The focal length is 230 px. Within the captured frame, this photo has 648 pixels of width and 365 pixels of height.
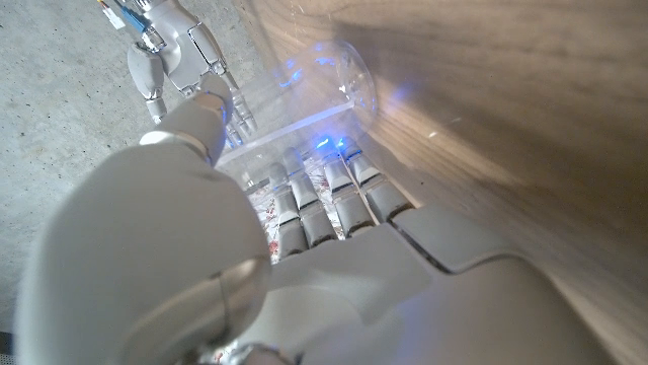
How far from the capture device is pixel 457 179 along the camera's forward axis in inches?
4.03

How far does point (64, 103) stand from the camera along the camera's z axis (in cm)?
66.4

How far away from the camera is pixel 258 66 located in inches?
31.34

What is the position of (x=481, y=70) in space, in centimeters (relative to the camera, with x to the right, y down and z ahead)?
(4.7, -3.1, 6.5)

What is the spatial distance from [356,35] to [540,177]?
9.9cm

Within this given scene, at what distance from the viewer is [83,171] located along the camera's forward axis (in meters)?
0.777

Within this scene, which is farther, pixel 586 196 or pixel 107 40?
pixel 107 40

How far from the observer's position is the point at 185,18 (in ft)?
1.050

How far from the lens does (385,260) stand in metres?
0.065

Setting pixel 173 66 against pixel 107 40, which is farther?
pixel 107 40

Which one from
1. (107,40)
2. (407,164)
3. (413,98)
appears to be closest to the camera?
(413,98)

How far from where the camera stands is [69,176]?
2.526ft

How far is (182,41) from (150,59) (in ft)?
0.166

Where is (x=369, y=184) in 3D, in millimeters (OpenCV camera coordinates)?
(27, -2, 123)

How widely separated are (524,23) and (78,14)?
3.040ft

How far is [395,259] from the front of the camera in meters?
0.064

